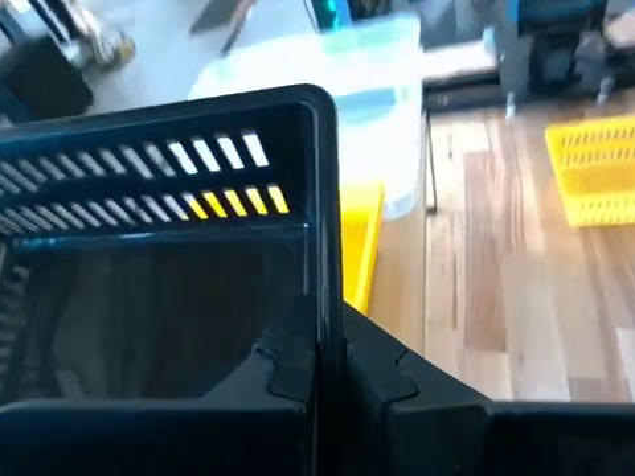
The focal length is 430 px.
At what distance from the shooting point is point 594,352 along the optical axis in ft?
1.306

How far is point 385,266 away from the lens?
33.4 centimetres

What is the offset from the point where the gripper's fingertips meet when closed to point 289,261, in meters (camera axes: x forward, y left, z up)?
(0.063, 0.014, 0.011)

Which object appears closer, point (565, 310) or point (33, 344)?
point (33, 344)

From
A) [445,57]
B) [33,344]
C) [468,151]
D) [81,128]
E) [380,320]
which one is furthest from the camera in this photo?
[445,57]

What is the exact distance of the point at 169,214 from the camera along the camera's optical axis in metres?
0.177

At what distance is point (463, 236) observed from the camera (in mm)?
516

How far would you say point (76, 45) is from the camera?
8.427ft

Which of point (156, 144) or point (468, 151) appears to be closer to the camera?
point (156, 144)

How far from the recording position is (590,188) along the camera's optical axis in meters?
0.509

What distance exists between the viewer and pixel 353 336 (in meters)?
0.081

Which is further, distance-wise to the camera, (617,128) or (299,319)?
(617,128)

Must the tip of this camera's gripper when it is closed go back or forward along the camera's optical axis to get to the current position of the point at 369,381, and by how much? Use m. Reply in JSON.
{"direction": "back", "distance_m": 0.044}

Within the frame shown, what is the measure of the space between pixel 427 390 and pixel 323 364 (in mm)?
31

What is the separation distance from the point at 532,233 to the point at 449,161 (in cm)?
15.9

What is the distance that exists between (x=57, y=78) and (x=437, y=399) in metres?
2.660

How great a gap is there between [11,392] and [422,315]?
241 millimetres

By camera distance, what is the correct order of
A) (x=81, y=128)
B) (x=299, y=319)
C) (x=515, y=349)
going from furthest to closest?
1. (x=515, y=349)
2. (x=81, y=128)
3. (x=299, y=319)

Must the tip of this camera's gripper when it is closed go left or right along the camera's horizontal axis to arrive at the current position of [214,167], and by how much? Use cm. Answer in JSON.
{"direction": "left", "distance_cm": 3.9}

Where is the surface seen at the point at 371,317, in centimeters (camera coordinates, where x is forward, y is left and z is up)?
(30.8, -3.8, -5.7)

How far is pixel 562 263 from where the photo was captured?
0.461m

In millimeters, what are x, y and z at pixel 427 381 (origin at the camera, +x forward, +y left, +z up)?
(65, -16, -21)

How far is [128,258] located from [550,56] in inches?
24.07

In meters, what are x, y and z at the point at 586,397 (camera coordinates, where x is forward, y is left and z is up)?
(0.376, -0.228, -0.135)

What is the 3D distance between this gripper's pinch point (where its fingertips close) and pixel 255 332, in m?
0.062

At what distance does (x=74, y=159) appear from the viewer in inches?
5.82

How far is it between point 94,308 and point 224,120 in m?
0.110
